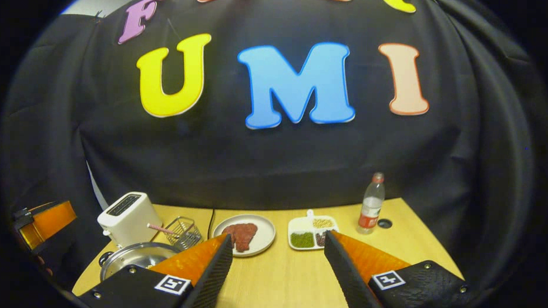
(1) What's the distance from my viewpoint to point (x=249, y=48)?
A. 24.1 cm
B. 48.8 cm
Solution: B. 48.8 cm
(2) Out of point (x=319, y=292) and point (x=212, y=182), which is closer in?
A. point (x=212, y=182)
B. point (x=319, y=292)
Solution: B. point (x=319, y=292)
(3) Estimate the camera's range to point (x=204, y=230).
A. 57.5 cm
B. 96.5 cm
Solution: A. 57.5 cm
(4) How much deeper does point (x=350, y=220) sit in the image than point (x=257, y=36)?
A. 2.7 cm
B. 9.5 cm
C. 4.1 cm
D. 6.2 cm
Solution: B. 9.5 cm
